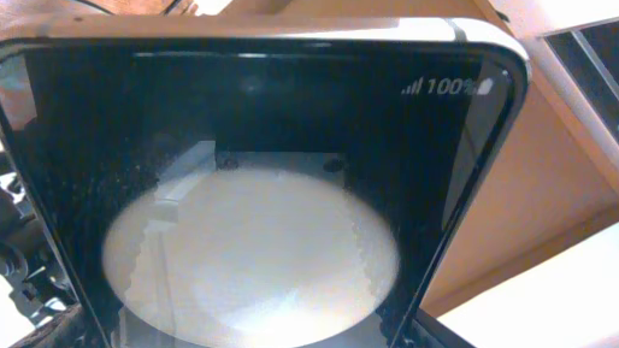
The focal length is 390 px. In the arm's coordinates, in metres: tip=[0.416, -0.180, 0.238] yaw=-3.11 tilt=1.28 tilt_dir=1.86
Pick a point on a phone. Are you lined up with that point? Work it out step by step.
Phone: pixel (255, 199)
Where the gripper would land, going straight down: (251, 325)
Offset right in the image ≈ 0.023 m
Offset up in the image ≈ 0.026 m
Image right, in the arm's axes = (cos(yaw), sin(yaw)) = (cos(-3.11), sin(-3.11)) = (-1.000, -0.032)
Image up, in the arm's axes = (-sin(yaw), cos(yaw)) = (0.032, -1.000)
Move = offset right × image right + offset up × image up = 0.023 × (-1.000, -0.032) + 0.026 × (0.032, -1.000) = (-0.022, -0.027) m
New position = tip + move = (0.416, -0.180) + (-0.022, -0.027) = (0.394, -0.207) m
Length of the move = √((-0.022)² + (-0.027)²) = 0.035 m
Lined up (within 0.02 m)? 0.035 ≥ 0.02, so no
